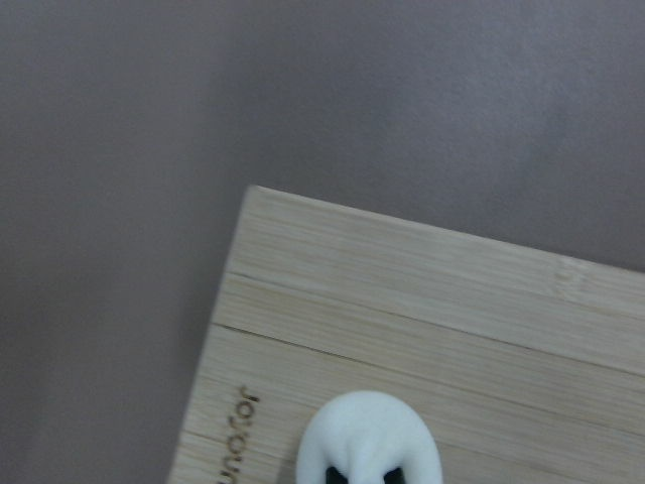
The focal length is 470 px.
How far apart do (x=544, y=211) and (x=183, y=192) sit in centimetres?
17.4

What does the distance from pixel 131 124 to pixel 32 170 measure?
0.055 metres

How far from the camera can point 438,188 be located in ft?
0.738

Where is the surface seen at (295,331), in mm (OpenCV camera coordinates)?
(-12, 39, 200)

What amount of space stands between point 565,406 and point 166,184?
0.206m

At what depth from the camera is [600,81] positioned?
0.758ft

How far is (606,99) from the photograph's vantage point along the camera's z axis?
0.229 metres

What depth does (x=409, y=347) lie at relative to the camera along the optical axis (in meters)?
0.197

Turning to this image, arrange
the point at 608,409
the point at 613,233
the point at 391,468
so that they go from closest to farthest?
the point at 391,468
the point at 608,409
the point at 613,233

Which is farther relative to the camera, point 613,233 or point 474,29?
point 474,29

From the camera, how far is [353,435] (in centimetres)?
16.0

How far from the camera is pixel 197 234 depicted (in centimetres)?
22.6

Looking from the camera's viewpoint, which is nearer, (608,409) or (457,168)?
(608,409)

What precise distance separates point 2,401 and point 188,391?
0.089 m

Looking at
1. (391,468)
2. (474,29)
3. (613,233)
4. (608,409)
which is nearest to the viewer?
(391,468)

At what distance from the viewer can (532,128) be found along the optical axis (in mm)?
228

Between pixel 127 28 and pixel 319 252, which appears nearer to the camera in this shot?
pixel 319 252

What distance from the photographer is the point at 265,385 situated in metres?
0.196

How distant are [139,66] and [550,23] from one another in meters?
0.214

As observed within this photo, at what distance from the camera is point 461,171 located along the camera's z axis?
22.6 centimetres

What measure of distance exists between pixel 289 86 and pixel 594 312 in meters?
0.176

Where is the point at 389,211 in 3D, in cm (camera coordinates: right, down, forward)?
(3.2, -1.4, 22.4)

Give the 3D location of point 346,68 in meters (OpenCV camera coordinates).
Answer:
(0.011, -0.088, 0.239)
